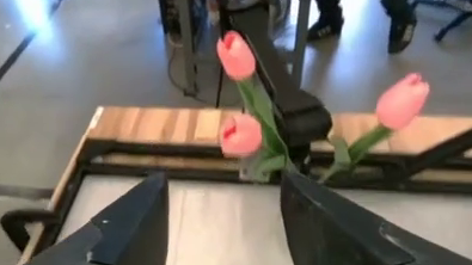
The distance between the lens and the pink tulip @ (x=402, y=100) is 30.0 cm.
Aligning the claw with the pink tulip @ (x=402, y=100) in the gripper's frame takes 15.5 cm to the right and 3.0 cm down.
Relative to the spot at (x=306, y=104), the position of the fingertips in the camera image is lower.
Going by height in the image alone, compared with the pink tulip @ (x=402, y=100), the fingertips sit lower.
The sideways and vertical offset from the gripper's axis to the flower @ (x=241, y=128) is 3.0 cm to the right and 5.2 cm down.
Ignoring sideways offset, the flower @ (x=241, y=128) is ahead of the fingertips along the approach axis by 18.9 cm.
